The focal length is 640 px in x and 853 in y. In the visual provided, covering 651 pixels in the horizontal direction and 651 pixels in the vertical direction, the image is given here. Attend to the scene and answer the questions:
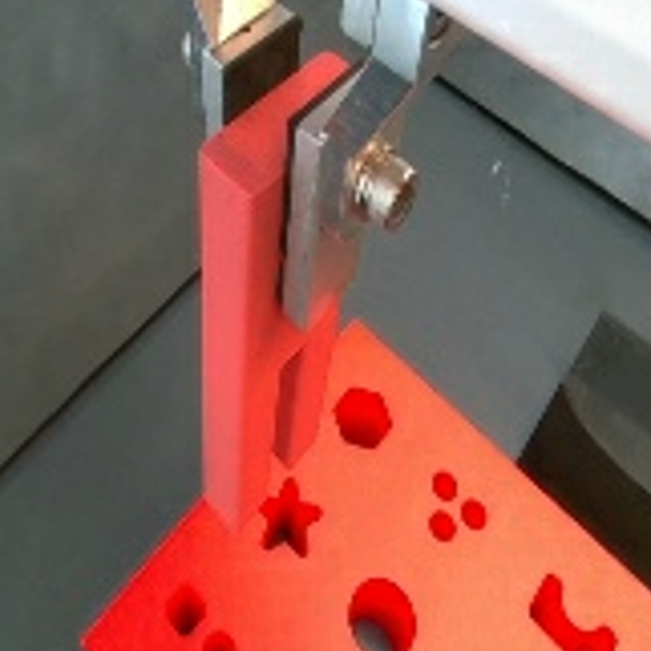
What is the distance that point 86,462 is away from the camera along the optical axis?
41.0 centimetres

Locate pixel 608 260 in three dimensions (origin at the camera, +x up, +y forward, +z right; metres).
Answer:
(0.039, 0.562, 0.232)

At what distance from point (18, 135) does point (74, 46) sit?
2.45 inches

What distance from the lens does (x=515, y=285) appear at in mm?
536

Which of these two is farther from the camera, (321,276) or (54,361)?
(54,361)

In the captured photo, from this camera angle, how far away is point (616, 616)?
35.6 cm

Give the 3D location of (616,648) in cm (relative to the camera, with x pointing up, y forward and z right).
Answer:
(-12.8, 34.7, 15.2)

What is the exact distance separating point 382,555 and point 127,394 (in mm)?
202

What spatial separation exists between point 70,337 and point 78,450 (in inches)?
2.35

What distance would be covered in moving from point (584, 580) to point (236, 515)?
250mm

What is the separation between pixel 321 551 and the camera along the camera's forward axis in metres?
0.350

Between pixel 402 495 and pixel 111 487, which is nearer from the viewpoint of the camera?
pixel 402 495

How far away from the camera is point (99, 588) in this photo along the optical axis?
37.2 cm

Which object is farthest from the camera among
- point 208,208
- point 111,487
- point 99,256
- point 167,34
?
point 167,34

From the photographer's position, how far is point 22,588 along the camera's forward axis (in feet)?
1.195

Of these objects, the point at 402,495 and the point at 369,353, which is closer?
the point at 402,495

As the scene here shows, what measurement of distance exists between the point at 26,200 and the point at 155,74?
122mm

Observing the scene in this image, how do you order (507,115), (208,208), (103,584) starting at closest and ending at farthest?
(208,208) → (103,584) → (507,115)

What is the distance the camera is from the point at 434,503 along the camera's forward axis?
0.373 metres

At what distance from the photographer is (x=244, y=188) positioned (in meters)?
0.122

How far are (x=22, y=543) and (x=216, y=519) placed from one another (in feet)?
0.447

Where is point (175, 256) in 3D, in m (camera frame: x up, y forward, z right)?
(0.040, 0.481, -0.115)

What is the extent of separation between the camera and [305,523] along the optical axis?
37.1 cm
